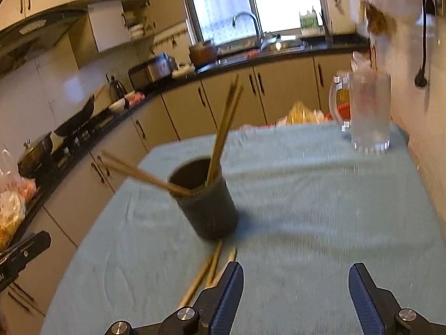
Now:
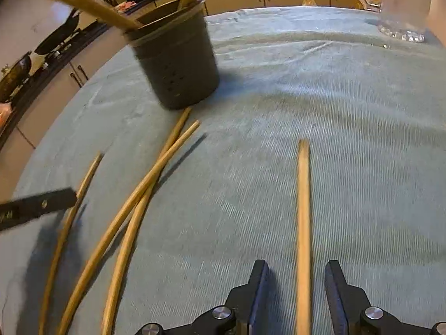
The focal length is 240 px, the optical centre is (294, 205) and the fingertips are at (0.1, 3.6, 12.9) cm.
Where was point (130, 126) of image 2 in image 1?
[178, 251]
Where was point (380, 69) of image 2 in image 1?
[349, 197]
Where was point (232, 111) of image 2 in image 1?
[251, 246]
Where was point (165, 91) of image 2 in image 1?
[202, 227]
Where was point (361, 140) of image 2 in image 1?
[332, 263]
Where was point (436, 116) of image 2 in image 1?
[387, 232]
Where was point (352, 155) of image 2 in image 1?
[327, 274]
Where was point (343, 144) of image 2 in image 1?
[322, 267]
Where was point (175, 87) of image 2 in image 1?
[209, 226]
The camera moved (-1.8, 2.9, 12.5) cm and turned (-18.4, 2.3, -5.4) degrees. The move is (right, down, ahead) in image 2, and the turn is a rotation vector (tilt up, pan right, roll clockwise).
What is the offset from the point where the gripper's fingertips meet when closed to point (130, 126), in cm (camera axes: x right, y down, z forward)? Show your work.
Match in image 1: (178, 251)
Lens distortion: too large to triangulate
Estimated depth: about 20.4 cm
Right of the camera: about -17.8 cm
Down from the camera: about -8.5 cm
From the fingertips = (right, down, depth) - fingertips = (-17.8, -8.5, 20.4) - (0.1, 3.6, 12.9) = (-17.9, -12.1, 7.5) cm
Between the fingers? no
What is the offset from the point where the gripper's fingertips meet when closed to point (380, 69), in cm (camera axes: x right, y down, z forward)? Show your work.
Match in image 1: (349, 197)
Lens distortion: too large to triangulate
Estimated depth: about 21.9 cm
Right of the camera: about 9.3 cm
Down from the camera: about -14.8 cm
From the fingertips = (right, down, depth) - fingertips = (9.3, -14.8, 21.9) - (0.1, 3.6, 12.9) = (9.2, -18.4, 9.0) cm
Between the fingers? no
